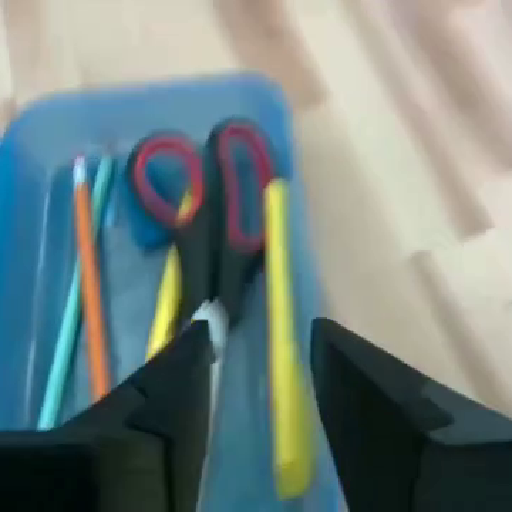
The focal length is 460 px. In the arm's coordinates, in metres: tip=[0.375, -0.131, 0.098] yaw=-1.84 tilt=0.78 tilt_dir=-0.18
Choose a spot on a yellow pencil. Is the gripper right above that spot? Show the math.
Yellow pencil: at (282, 356)
Spot straight below the gripper: (263, 400)
Gap right in the picture ≈ 0.009 m
Gap up in the picture ≈ 0.016 m
Picture right, in the arm's axes = (cos(yaw), sin(yaw)) = (cos(-1.84), sin(-1.84)) = (-0.266, -0.964)
Picture up, in the arm's axes = (-sin(yaw), cos(yaw)) = (0.964, -0.266)
Move = gap right · picture right + gap up · picture up = 0.009 · (-0.266, -0.964) + 0.016 · (0.964, -0.266) = (0.013, -0.013) m
Target = tip + move = (0.375, -0.131) + (0.013, -0.013) = (0.388, -0.144) m
Distance to move = √(0.013² + (-0.013)²) = 0.018 m
Lined up (within 0.02 m)? 0.018 < 0.02, so yes
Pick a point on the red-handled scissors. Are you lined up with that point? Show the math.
Red-handled scissors: at (206, 172)
Spot straight below the gripper: (263, 400)
Gap right in the picture ≈ -0.023 m
Gap up in the picture ≈ 0.105 m
Picture right, in the arm's axes = (cos(yaw), sin(yaw)) = (cos(-1.84), sin(-1.84)) = (-0.266, -0.964)
Picture up, in the arm's axes = (-sin(yaw), cos(yaw)) = (0.964, -0.266)
Move = gap right · picture right + gap up · picture up = -0.023 · (-0.266, -0.964) + 0.105 · (0.964, -0.266) = (0.107, -0.006) m
Target = tip + move = (0.375, -0.131) + (0.107, -0.006) = (0.482, -0.137) m
Distance to move = √(0.107² + (-0.006)²) = 0.107 m
Lined up (within 0.02 m)? 0.107 ≥ 0.02, so no
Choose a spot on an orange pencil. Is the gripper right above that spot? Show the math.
Orange pencil: at (88, 285)
Spot straight below the gripper: (263, 400)
Gap right in the picture ≈ -0.081 m
Gap up in the picture ≈ 0.054 m
Picture right, in the arm's axes = (cos(yaw), sin(yaw)) = (cos(-1.84), sin(-1.84)) = (-0.266, -0.964)
Picture up, in the arm's axes = (-sin(yaw), cos(yaw)) = (0.964, -0.266)
Move = gap right · picture right + gap up · picture up = -0.081 · (-0.266, -0.964) + 0.054 · (0.964, -0.266) = (0.074, 0.064) m
Target = tip + move = (0.375, -0.131) + (0.074, 0.064) = (0.449, -0.067) m
Distance to move = √(0.074² + 0.064²) = 0.098 m
Lined up (within 0.02 m)? 0.098 ≥ 0.02, so no
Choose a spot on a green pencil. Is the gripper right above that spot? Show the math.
Green pencil: at (66, 350)
Spot straight below the gripper: (263, 400)
Gap right in the picture ≈ -0.092 m
Gap up in the picture ≈ 0.023 m
Picture right, in the arm's axes = (cos(yaw), sin(yaw)) = (cos(-1.84), sin(-1.84)) = (-0.266, -0.964)
Picture up, in the arm's axes = (-sin(yaw), cos(yaw)) = (0.964, -0.266)
Move = gap right · picture right + gap up · picture up = -0.092 · (-0.266, -0.964) + 0.023 · (0.964, -0.266) = (0.047, 0.083) m
Target = tip + move = (0.375, -0.131) + (0.047, 0.083) = (0.422, -0.048) m
Distance to move = √(0.047² + 0.083²) = 0.095 m
Lined up (within 0.02 m)? 0.095 ≥ 0.02, so no
